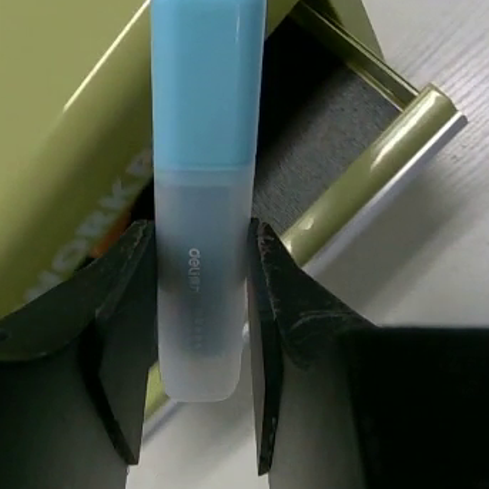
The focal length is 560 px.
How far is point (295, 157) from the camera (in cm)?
28.4
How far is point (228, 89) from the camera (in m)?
0.119
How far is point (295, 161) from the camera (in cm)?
28.3
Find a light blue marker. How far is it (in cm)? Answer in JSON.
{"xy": [207, 13], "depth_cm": 11.2}
